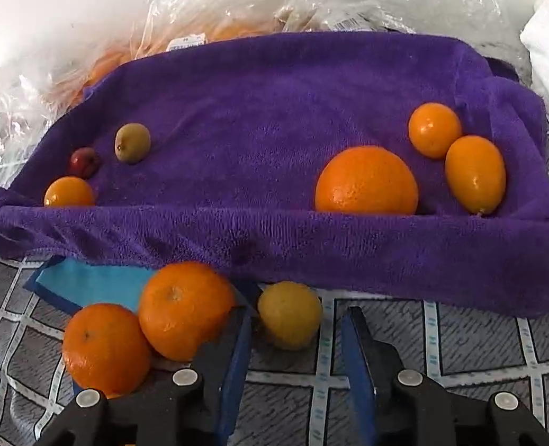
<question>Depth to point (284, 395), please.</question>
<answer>10.7 centimeters</answer>
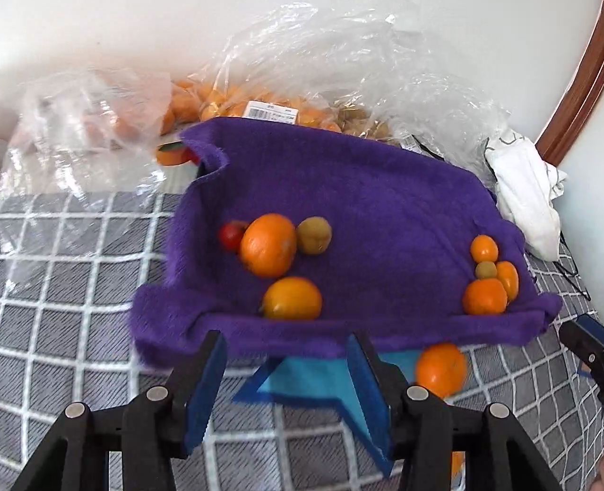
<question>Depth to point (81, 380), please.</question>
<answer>12.3 centimeters</answer>
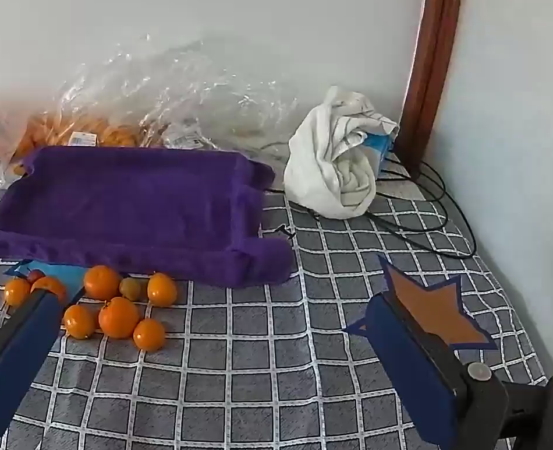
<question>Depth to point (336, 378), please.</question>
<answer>32.2 centimeters</answer>
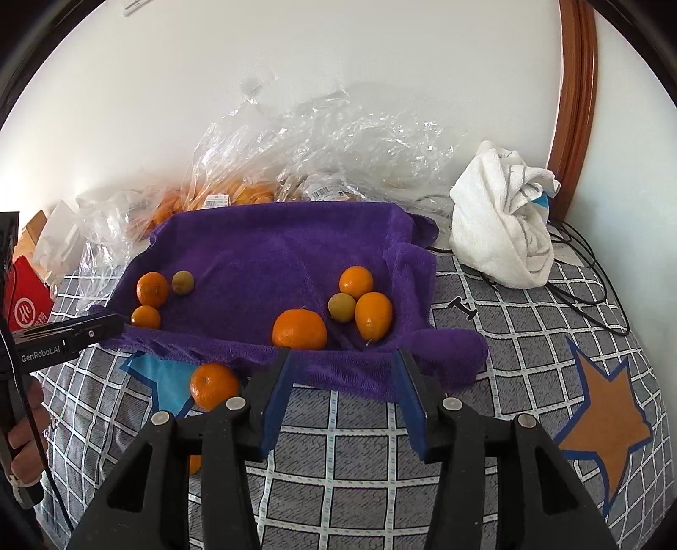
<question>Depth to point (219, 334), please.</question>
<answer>22.2 centimeters</answer>
